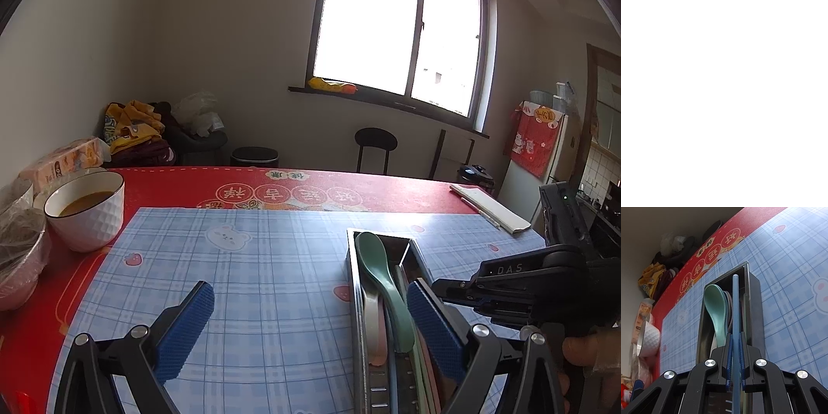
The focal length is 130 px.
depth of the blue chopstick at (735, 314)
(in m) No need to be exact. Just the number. 0.14
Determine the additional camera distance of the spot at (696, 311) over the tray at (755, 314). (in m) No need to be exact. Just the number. 0.16
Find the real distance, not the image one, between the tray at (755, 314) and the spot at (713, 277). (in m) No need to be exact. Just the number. 0.19
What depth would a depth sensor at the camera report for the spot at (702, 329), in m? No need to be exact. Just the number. 0.20
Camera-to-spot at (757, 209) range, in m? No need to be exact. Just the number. 0.29
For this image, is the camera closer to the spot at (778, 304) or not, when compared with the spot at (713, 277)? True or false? True
